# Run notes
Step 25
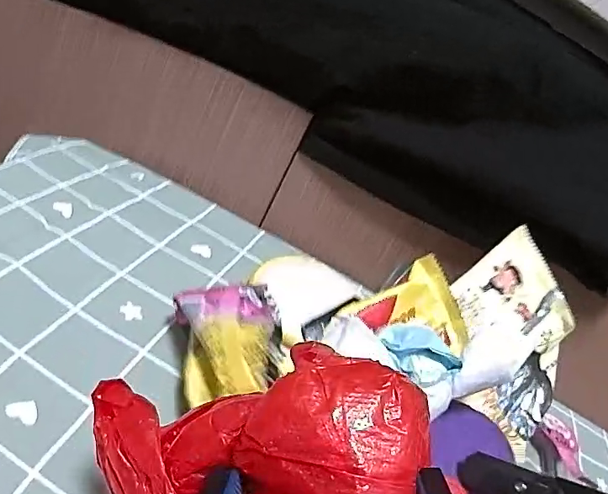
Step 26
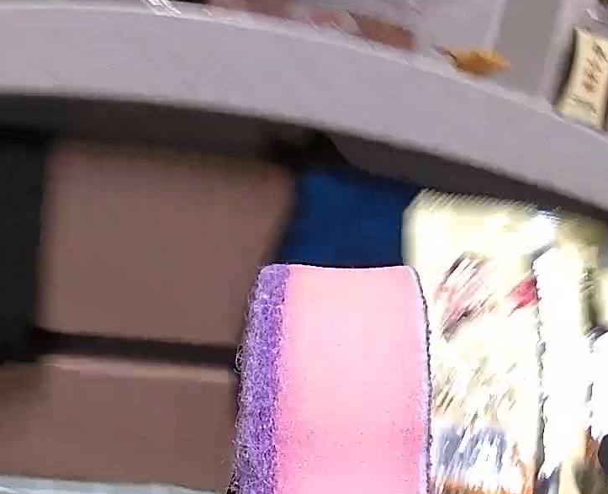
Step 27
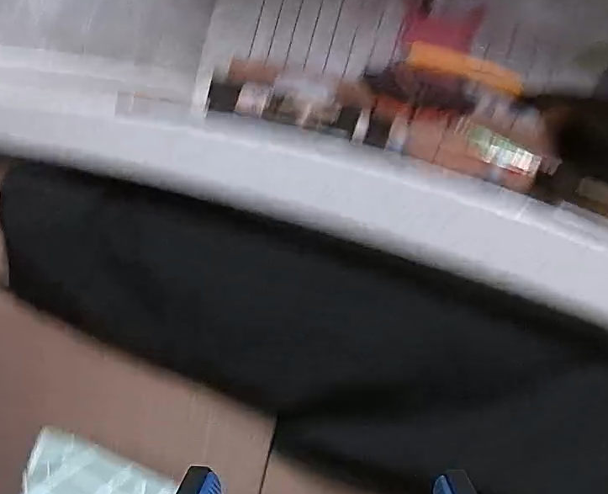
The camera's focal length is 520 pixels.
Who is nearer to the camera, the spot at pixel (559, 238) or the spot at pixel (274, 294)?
Depth-wise, of the spot at pixel (559, 238) and the spot at pixel (274, 294), the nearer is the spot at pixel (559, 238).

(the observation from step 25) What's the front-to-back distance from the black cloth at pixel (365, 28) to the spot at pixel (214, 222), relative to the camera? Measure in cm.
Compared with the black cloth at pixel (365, 28), the spot at pixel (214, 222) is farther from the lens by 5.6cm.

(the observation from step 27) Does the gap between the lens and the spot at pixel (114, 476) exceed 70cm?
No

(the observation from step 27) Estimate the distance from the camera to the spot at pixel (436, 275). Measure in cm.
From where the picture was taken, the spot at pixel (436, 275) is about 37.2cm away.

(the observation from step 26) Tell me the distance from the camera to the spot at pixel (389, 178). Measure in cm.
The depth of the spot at pixel (389, 178) is 33.9cm.

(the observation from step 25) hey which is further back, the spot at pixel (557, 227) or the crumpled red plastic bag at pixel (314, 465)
Of the spot at pixel (557, 227) and the crumpled red plastic bag at pixel (314, 465), the one farther from the camera is the spot at pixel (557, 227).

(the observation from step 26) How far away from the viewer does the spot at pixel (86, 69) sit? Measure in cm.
The spot at pixel (86, 69) lies at roughly 25.0cm from the camera.

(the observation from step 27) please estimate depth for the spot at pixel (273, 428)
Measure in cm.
The scene depth at the spot at pixel (273, 428) is 43.7cm.

